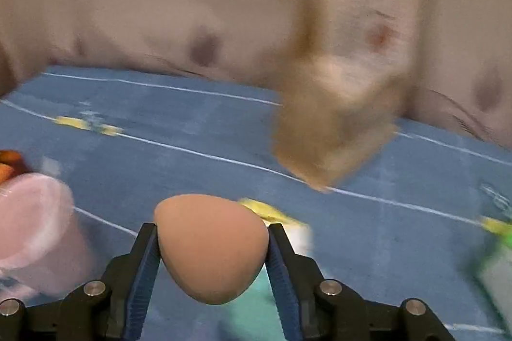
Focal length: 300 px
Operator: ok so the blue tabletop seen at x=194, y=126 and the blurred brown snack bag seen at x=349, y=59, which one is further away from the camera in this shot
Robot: The blue tabletop
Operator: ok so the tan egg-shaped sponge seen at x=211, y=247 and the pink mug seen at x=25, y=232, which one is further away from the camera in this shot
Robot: The pink mug
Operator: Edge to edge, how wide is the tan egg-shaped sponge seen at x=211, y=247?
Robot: 4.1 centimeters
